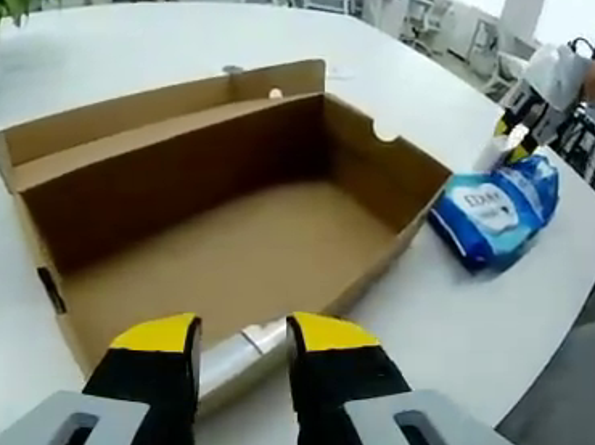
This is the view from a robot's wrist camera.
**Question:** I want to know how far the surface at (x=306, y=13) is from the camera.
**Answer:** 0.982 m

**Question:** How far into the scene is the surface at (x=422, y=190), counting from the camera?
**Answer:** 0.299 m

**Question:** Depth of the surface at (x=134, y=281) from the viewer?
**Answer:** 0.230 m

**Question:** The surface at (x=182, y=29) and the surface at (x=15, y=146): which one is nearer to the camera?
**Answer:** The surface at (x=15, y=146)

**Question:** How far into the scene is the surface at (x=391, y=214), counting from the camera?
**Answer:** 0.333 m

**Question:** I'd like to know the distance between the surface at (x=134, y=281) and the surface at (x=15, y=146).
**Answer:** 0.187 m

**Question:** So how far is the surface at (x=391, y=214) from the surface at (x=182, y=29)?
**Answer:** 0.632 m

